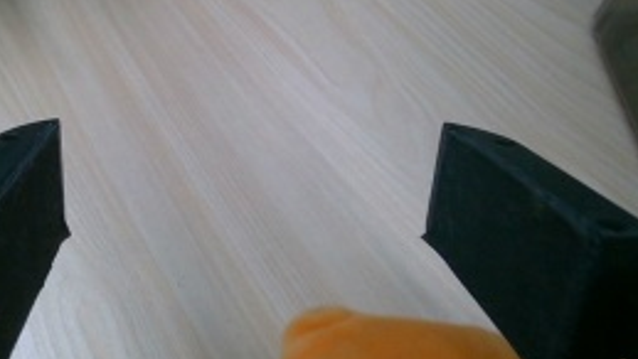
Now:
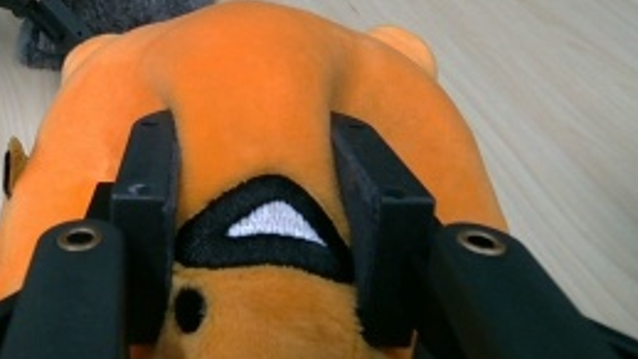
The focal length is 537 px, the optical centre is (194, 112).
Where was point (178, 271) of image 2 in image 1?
moved
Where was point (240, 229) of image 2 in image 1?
out of view
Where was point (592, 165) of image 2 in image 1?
out of view
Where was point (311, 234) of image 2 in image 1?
out of view
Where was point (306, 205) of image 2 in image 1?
moved
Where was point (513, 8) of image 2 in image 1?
out of view
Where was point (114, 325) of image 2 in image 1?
on the gripper
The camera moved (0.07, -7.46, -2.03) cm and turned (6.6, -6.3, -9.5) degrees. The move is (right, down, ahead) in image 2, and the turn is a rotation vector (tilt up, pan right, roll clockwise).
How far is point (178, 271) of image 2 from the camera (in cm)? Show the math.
In image 1: it moved, so can't triangulate
Estimated depth ≈ 7.5 cm
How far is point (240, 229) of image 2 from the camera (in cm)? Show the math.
In image 1: out of view, so can't triangulate
Estimated depth ≈ 7.6 cm
